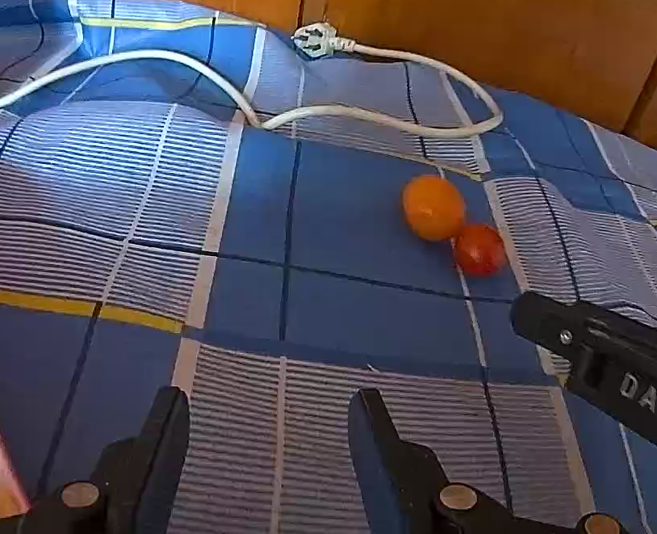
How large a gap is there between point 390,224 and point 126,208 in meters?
0.141

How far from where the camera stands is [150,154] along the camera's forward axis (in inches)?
10.17

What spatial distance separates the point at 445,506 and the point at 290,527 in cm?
9.2

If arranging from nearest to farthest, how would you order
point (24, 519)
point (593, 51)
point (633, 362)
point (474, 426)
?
point (24, 519) < point (633, 362) < point (474, 426) < point (593, 51)

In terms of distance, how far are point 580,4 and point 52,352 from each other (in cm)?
51.1

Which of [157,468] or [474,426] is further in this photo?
[474,426]

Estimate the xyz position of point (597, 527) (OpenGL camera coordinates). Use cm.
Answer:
(4.8, -4.4, -6.8)

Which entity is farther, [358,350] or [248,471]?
[358,350]

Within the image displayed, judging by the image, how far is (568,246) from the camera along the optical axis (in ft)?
0.935

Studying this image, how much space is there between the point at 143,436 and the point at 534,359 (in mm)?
200

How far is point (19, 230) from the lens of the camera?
206 millimetres

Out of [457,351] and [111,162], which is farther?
[111,162]

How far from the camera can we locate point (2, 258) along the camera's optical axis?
193 millimetres

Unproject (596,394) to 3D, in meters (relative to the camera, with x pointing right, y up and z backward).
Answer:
(0.074, -0.034, -0.119)

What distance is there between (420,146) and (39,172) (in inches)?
9.82

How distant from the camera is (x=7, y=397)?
0.152m

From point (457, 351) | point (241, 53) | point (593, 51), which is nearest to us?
point (457, 351)

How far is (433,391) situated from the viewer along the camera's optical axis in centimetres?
20.5

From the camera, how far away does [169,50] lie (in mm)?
369

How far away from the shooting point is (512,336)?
0.239 m

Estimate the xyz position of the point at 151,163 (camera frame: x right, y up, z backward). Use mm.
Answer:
(-97, 58, -257)

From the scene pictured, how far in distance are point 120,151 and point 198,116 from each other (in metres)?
0.050

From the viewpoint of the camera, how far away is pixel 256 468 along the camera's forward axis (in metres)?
0.161
